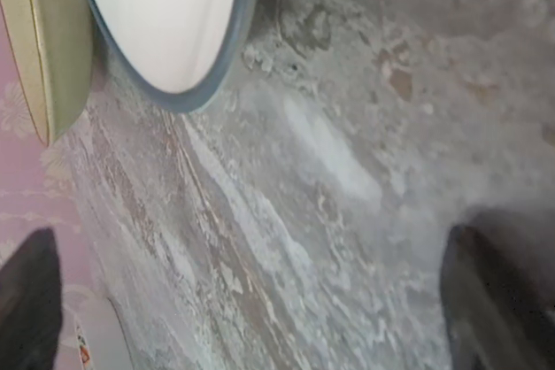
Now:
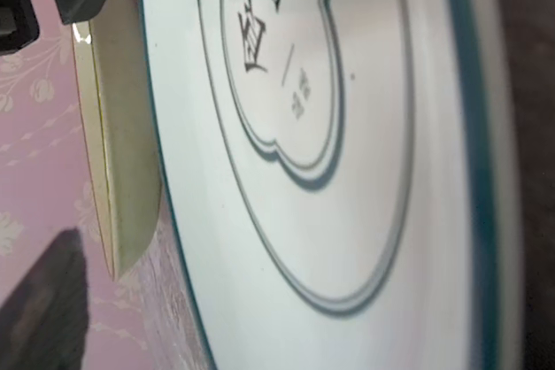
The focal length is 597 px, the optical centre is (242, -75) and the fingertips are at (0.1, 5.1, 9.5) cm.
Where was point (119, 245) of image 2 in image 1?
[53, 114]
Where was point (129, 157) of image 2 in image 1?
[57, 10]
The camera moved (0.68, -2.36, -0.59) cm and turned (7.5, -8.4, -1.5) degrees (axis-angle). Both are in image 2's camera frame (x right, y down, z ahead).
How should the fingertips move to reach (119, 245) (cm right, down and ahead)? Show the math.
In image 1: (53, 114)
Lens distortion: small, but non-square pixels can throw off triangulation
Estimated depth ≈ 28.1 cm
Right of the camera ≈ -5.8 cm
Down from the camera ≈ 14.1 cm
Offset = (right, down, depth) - fingertips = (-5.8, 14.1, 28.1) - (0.1, 5.1, 9.5) = (-5.9, 9.0, 18.6) cm
Between the fingers? no
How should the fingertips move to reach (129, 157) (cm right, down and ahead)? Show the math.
In image 1: (57, 10)
Lens distortion: small, but non-square pixels can throw off triangulation
Estimated depth ≈ 26.8 cm
Right of the camera ≈ -5.1 cm
Down from the camera ≈ 9.7 cm
Offset = (right, down, depth) - fingertips = (-5.1, 9.7, 26.8) - (0.1, 5.1, 9.5) = (-5.2, 4.6, 17.3) cm
Between the fingers? no
